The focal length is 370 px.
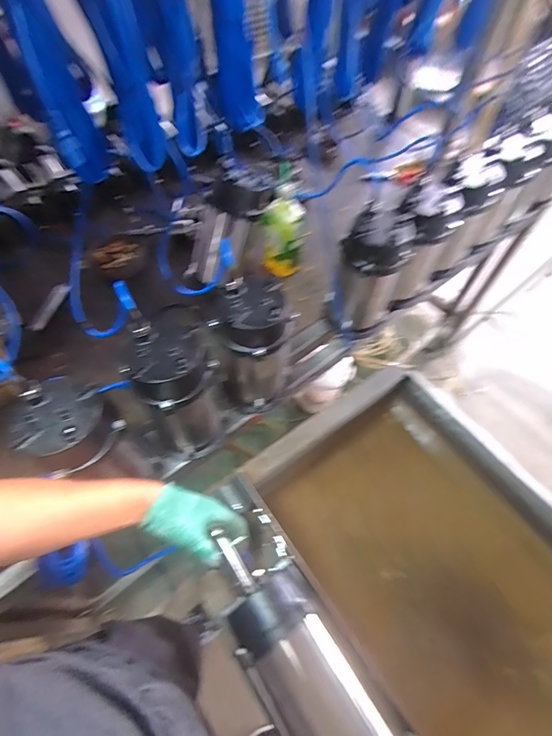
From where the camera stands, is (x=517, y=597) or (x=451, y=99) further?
(x=451, y=99)

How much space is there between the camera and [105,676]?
1.241 feet

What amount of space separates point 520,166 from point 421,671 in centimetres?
105.9

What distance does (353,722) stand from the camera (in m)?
0.422

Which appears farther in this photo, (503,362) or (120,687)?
(503,362)

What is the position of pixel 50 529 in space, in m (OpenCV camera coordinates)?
(-0.258, 0.184, 0.420)

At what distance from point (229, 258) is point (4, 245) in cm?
57.7

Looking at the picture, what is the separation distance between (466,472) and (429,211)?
0.521m

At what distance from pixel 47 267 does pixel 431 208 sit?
0.975 metres

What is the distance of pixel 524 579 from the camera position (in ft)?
2.262

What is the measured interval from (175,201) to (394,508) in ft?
3.352

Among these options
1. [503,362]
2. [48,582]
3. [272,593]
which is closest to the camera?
[272,593]

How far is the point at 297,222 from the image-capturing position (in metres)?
0.830

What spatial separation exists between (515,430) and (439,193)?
1.248 m

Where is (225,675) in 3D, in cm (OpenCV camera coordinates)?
(-15.1, 92.1, 109.9)

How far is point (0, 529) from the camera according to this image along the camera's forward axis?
390 millimetres

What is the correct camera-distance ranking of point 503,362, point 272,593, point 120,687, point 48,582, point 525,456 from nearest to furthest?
point 120,687 < point 272,593 < point 48,582 < point 525,456 < point 503,362

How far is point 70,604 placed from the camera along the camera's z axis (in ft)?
3.258

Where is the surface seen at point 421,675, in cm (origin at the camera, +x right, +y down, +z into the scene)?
(27.4, 58.1, 69.5)

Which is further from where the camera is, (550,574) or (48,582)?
(550,574)

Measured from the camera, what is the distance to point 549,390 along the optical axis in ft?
5.423

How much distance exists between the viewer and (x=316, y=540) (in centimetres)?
78.0

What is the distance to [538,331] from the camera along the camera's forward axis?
1626 mm
